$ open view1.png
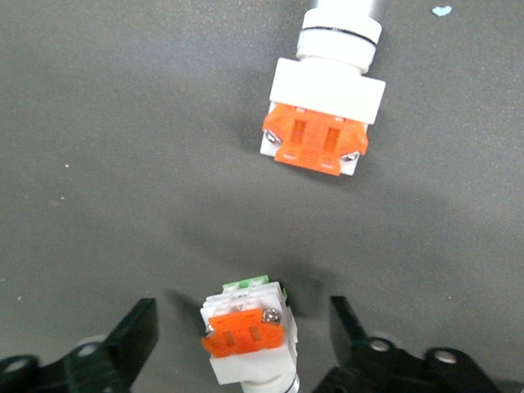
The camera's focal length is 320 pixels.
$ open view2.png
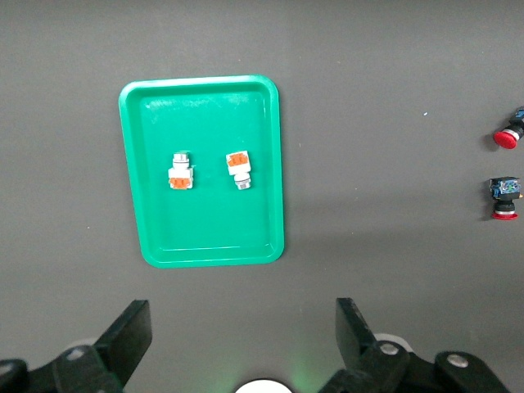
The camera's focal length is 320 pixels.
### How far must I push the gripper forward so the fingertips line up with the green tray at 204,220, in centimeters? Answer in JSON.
{"result_cm": 43.4}

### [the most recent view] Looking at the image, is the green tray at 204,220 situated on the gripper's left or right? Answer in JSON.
{"result": "left"}

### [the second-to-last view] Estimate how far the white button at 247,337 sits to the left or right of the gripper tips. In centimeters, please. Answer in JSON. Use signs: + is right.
{"right_cm": 0.3}

